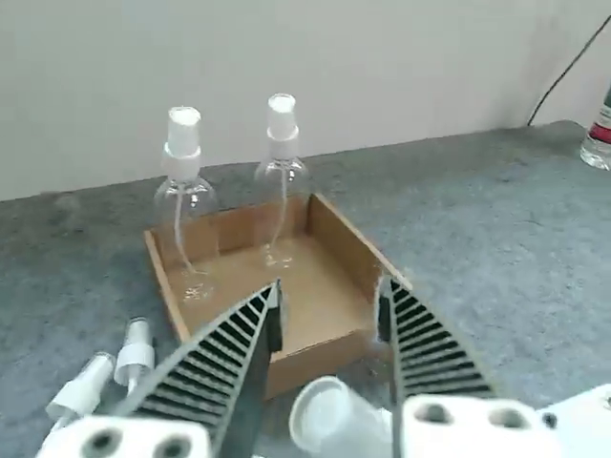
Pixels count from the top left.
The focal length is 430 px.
(1) Depth of the box floor at column 315, row 305 from the viewer?
Solution: 330 millimetres.
(2) For pixel column 11, row 276 and pixel column 292, row 377, which is farther from the camera?
Solution: Pixel column 11, row 276.
(3) Hey, which is nearer the camera, pixel column 49, row 382 or pixel column 347, row 45?
Solution: Pixel column 49, row 382.
